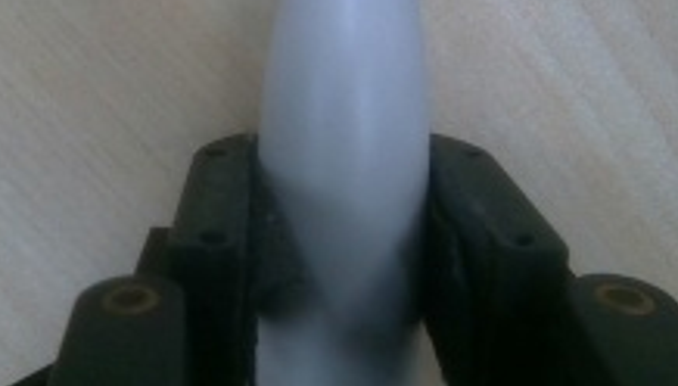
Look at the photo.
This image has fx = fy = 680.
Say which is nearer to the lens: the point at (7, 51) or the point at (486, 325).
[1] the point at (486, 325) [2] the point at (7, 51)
1
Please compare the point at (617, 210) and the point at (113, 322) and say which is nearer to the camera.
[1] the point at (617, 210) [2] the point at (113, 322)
2
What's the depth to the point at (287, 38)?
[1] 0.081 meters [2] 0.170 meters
1
